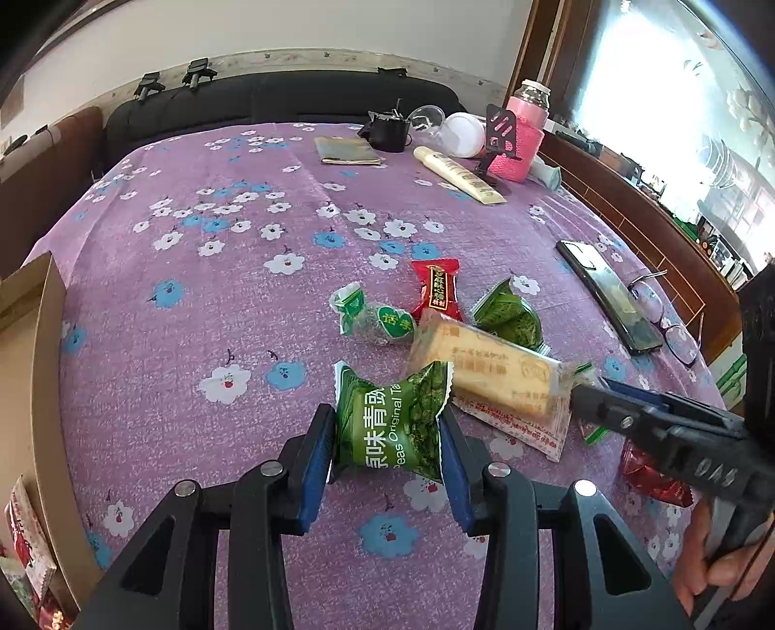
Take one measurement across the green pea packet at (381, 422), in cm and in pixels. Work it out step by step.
Actual span: about 3.8 cm
Edge pixels: (337, 422), (438, 422)
Span in pixels = 438 - 337 = 101 px
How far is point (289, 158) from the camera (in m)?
0.325
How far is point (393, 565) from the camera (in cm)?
9.6
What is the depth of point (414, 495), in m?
0.118
